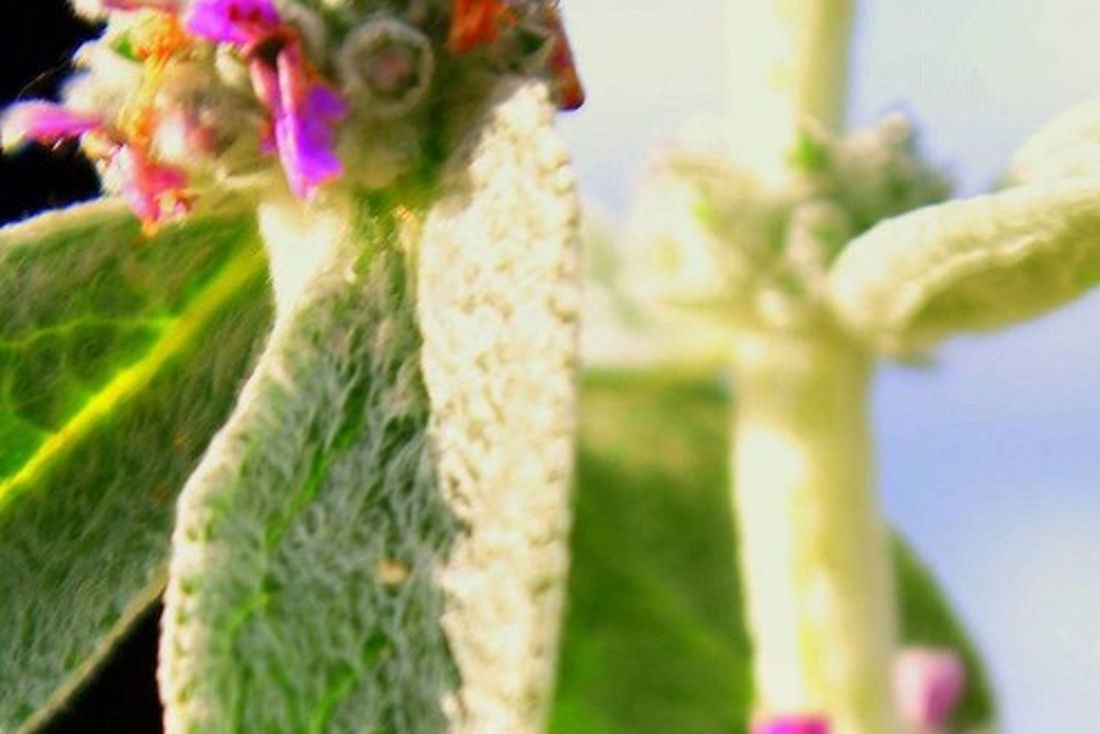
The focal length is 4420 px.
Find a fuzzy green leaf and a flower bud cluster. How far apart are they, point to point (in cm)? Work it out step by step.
Fuzzy green leaf: pixel (387, 632), depth ≈ 17.3 cm
Flower bud cluster: pixel (770, 224), depth ≈ 26.0 cm
Offset across the image ≈ 3.2 cm
Depth offset = 26.0 - 17.3 = 8.7 cm
Distance = √(offset across the image² + depth offset²) = √(3.2² + 8.7²) = 9.3 cm
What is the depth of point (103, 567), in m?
0.199
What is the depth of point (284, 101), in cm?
18.5
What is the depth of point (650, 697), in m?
0.290
